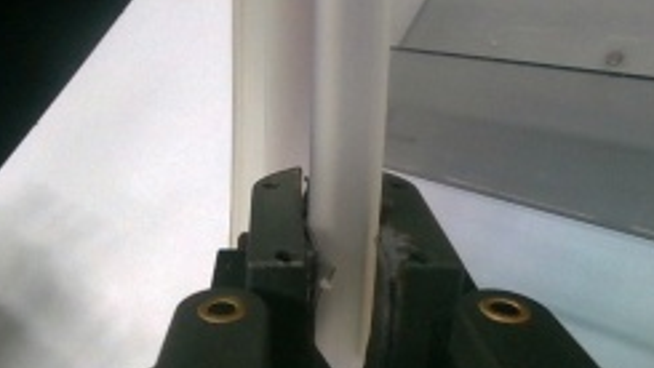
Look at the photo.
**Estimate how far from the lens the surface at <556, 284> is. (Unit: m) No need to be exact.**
I'd say 0.24 m.

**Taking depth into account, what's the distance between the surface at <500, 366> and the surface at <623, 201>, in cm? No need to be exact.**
Around 21 cm.

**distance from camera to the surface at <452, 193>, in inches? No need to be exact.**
The camera is 11 in from the surface at <452, 193>.

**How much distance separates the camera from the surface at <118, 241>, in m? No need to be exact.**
That's 0.35 m.

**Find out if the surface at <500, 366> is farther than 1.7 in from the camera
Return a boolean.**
true

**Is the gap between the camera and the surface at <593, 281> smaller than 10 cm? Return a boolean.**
false

